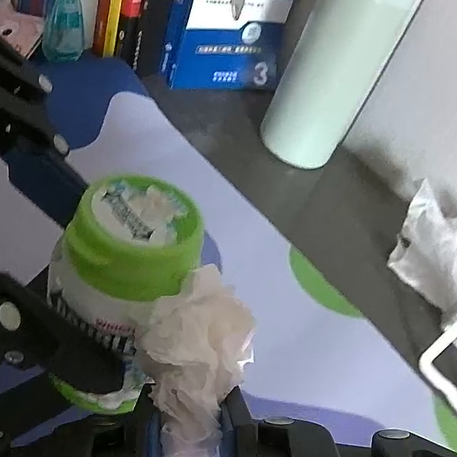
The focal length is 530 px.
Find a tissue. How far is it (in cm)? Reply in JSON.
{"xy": [197, 337], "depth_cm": 13.3}
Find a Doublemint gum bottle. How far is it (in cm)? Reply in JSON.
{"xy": [130, 245], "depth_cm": 13.5}
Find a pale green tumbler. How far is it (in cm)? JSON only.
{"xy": [358, 18], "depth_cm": 29.7}
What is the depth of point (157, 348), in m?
0.131
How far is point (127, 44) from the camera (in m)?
0.389
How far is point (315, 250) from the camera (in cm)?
33.9
